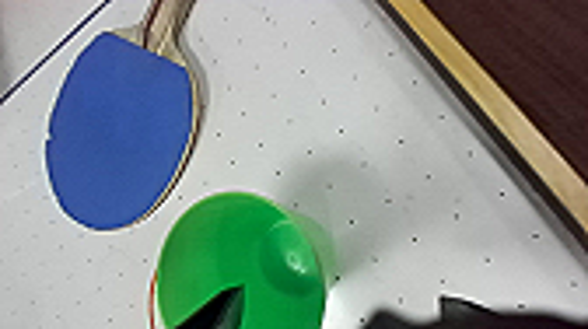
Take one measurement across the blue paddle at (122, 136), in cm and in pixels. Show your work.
Real span ≈ 14.0 cm
Edge pixels: (122, 29), (122, 225)
Apparent span = 225 − 29 = 196 px
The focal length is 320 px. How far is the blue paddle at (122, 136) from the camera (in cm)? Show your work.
Distance = focal length × real span / apparent span = 320 × 14.0 / 196 = 22.9 cm
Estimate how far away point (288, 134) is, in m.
0.186
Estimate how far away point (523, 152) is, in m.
0.132
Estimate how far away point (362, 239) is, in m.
0.165
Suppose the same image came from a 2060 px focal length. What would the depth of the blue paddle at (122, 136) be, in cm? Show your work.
Distance = focal length × real span / apparent span = 2060 × 14.0 / 196 = 147.1 cm
